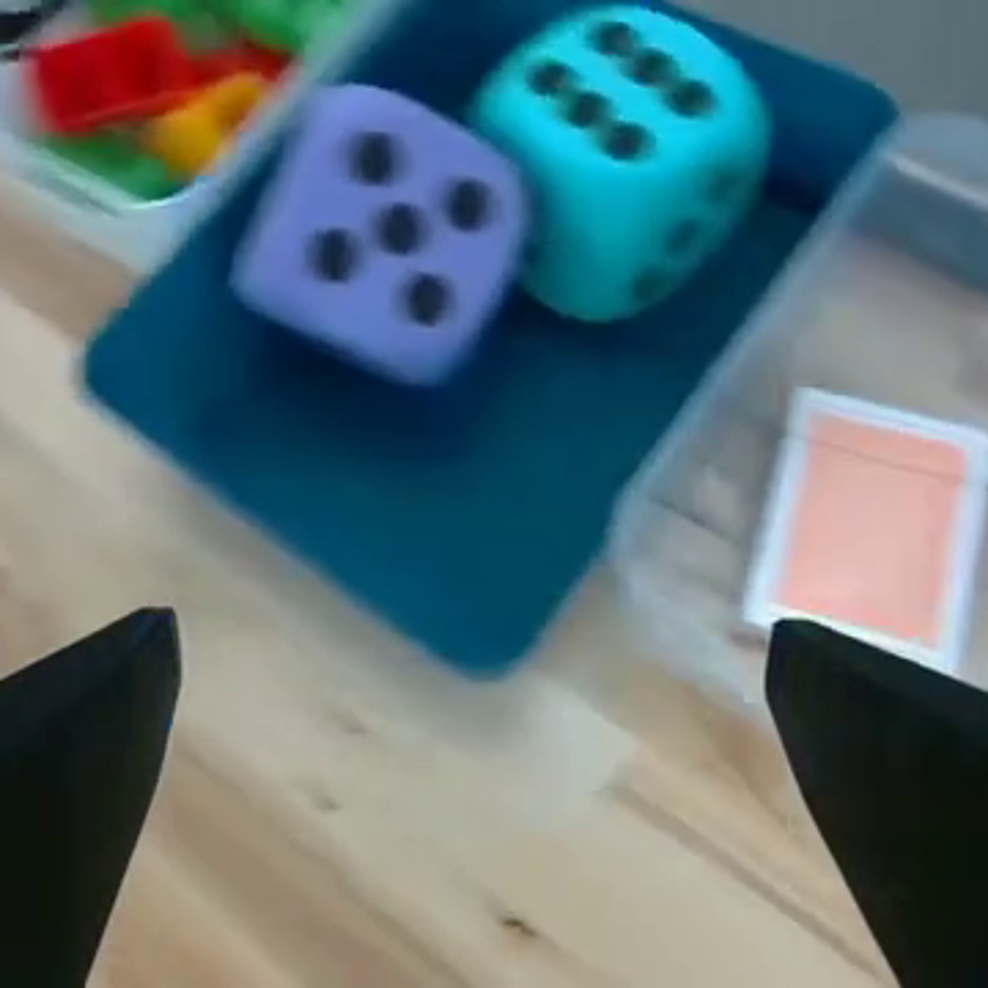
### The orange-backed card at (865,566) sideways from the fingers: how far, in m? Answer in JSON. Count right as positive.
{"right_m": 0.145}

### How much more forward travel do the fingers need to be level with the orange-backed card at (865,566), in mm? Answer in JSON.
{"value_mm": 174}

